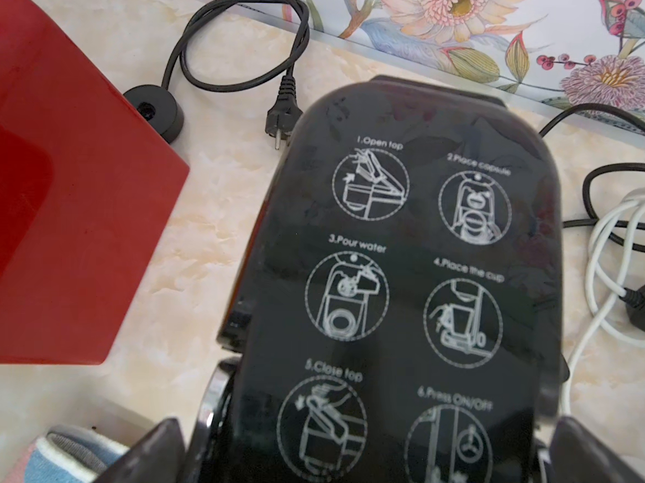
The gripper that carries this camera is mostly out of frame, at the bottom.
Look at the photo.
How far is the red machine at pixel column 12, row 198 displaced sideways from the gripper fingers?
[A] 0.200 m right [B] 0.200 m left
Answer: [B]
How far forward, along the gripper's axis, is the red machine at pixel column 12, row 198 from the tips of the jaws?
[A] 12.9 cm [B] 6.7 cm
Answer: [A]
